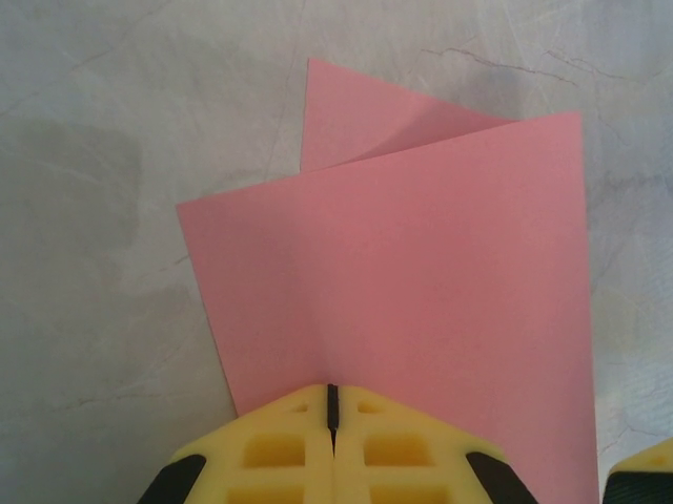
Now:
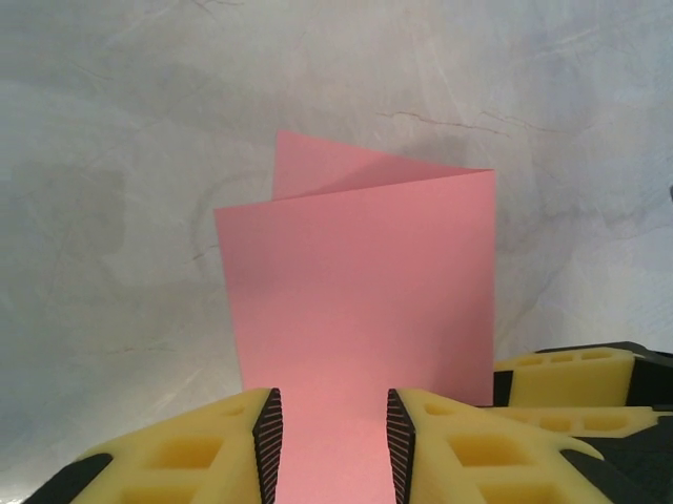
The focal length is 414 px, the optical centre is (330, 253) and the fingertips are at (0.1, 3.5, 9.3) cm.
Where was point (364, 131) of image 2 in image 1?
[406, 75]
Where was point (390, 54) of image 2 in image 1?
out of view
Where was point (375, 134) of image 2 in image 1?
[421, 80]
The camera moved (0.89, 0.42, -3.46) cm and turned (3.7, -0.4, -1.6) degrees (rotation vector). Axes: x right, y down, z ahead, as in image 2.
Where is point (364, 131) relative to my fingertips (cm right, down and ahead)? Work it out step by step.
Same point in image 1: (406, 75)
Lens distortion: small
With the camera's turn undone = (406, 75) rotated by (-3.7, 0.4, 1.6) degrees = (412, 108)
Disparity in x = 412 - 364 = 48 px
Pixels from centre = 412 - 330 = 82 px
Depth = (focal length * move right - pixels from centre * move ahead) / disparity = (414 * 0.89 - 82 * (-3.46)) / 48 = (368.46 - (-283.72)) / 48 = 652.18 / 48 = 13.6 cm
Right of the camera = (x - centre x) * depth / focal length = (364 - 330) * 13.6 / 414 = 1.1 cm
Down from the camera = (y - centre y) * depth / focal length = (131 - 253) * 13.6 / 414 = -4.0 cm
Offset = (right, down, depth) - fingertips = (1.1, -4.0, 13.6) - (0.1, 3.5, 9.3) = (1.0, -7.5, 4.3) cm
If I closed now, would that point be between the fingertips? no
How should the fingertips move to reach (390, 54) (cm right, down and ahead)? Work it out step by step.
Same point in image 1: out of view, so can't triangulate
Depth by eye ~ 13.8 cm
Right of the camera = (x - centre x) * depth / focal length = (390 - 330) * 13.8 / 414 = 2.0 cm
Down from the camera = (y - centre y) * depth / focal length = (54 - 253) * 13.8 / 414 = -6.6 cm
Offset = (right, down, depth) - fingertips = (2.0, -6.6, 13.8) - (0.1, 3.5, 9.3) = (1.9, -10.1, 4.5) cm
If I closed now, would that point be between the fingertips? no
